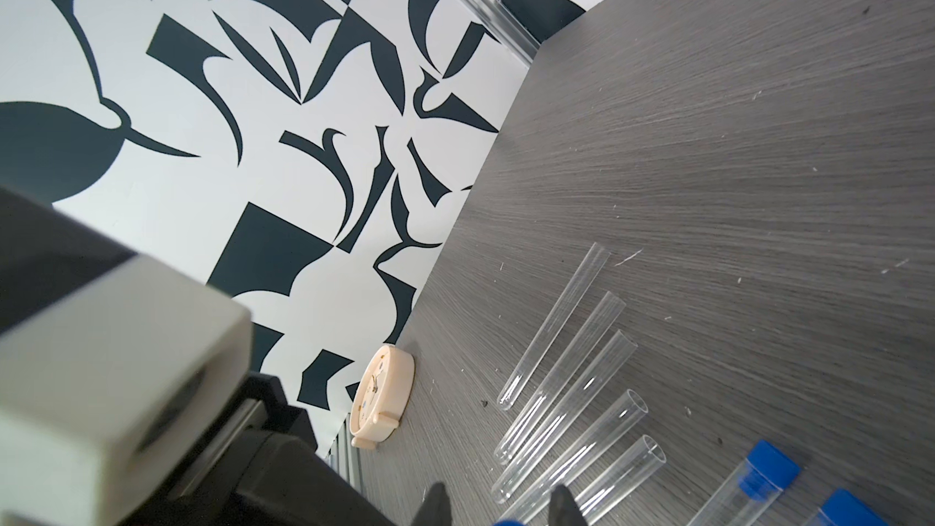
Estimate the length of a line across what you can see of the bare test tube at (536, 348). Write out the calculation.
True size ≈ 16.0 cm
Edges: (498, 407), (603, 247)
Size in the image = √((603 − 498)² + (407 − 247)²) = 191 px
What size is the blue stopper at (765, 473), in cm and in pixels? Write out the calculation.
True size ≈ 2.3 cm
Edges: (748, 495), (782, 453)
Size in the image = √((782 − 748)² + (495 − 453)²) = 54 px
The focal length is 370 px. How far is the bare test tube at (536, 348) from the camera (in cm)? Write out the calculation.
Depth = focal length × true size / size in the image = 370 × 16.0 / 191 = 31.0 cm
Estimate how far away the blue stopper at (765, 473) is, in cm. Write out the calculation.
Depth = focal length × true size / size in the image = 370 × 2.3 / 54 = 15.8 cm
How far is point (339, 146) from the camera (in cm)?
61.2
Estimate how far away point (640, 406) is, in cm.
21.8
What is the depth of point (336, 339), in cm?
66.7
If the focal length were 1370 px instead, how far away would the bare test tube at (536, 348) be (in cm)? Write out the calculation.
Depth = focal length × true size / size in the image = 1370 × 16.0 / 191 = 114.8 cm
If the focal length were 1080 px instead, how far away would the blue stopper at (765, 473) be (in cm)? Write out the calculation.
Depth = focal length × true size / size in the image = 1080 × 2.3 / 54 = 46.0 cm
